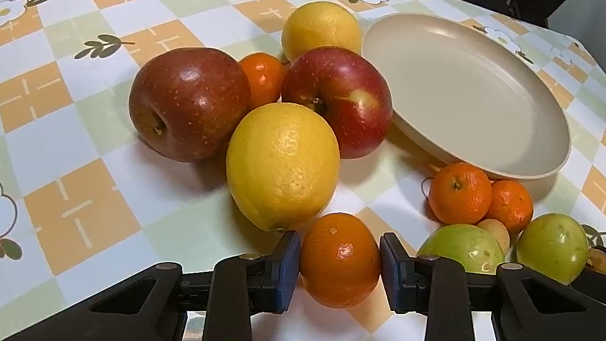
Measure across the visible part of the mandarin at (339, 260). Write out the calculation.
True size ≈ 4.0 cm
Edges: (339, 212), (339, 308)
Size in pixels = 308 − 212 = 96 px
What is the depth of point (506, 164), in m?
0.27
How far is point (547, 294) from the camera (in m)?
0.08
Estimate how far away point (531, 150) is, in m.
0.29
